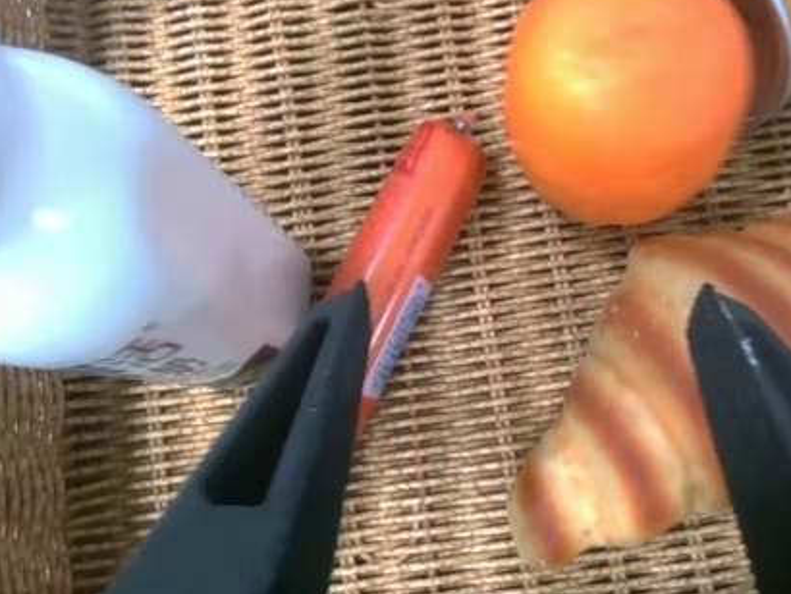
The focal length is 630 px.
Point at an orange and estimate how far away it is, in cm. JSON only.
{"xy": [626, 97], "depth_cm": 15.8}
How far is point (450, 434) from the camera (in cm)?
21.6
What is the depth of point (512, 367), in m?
0.220
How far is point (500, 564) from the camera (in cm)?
21.0
